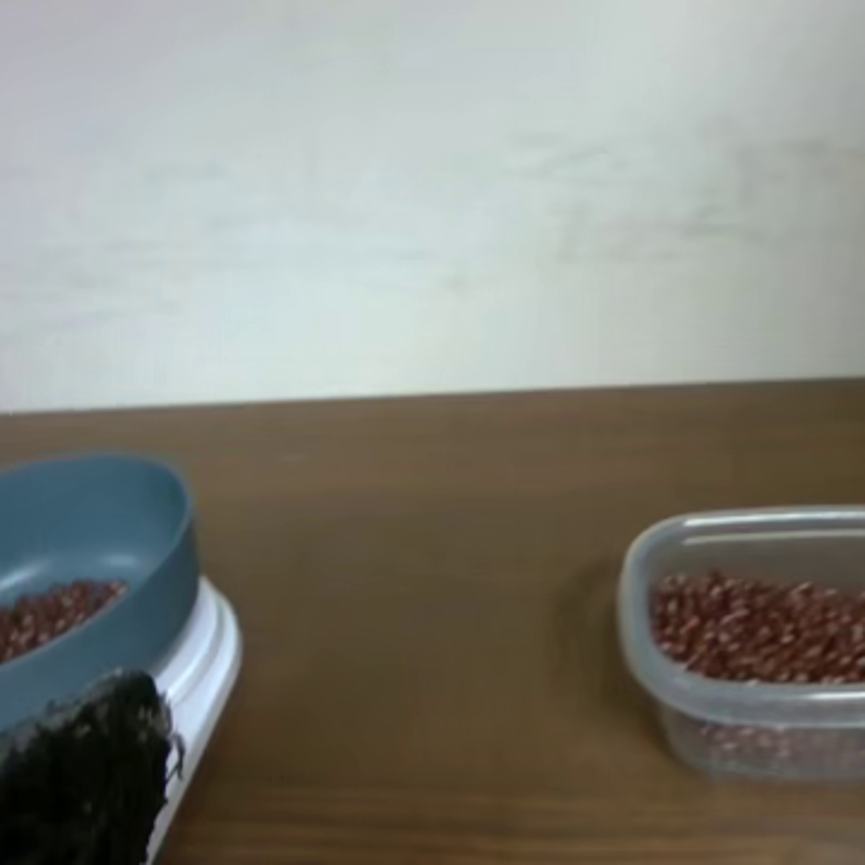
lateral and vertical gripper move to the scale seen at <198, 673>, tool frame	6.6 inches left, then 7.4 inches down
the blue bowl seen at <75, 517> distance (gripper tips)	16.2 inches
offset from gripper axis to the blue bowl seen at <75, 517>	10.1 inches left, then 5.7 inches down
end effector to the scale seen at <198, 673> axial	8.5 inches
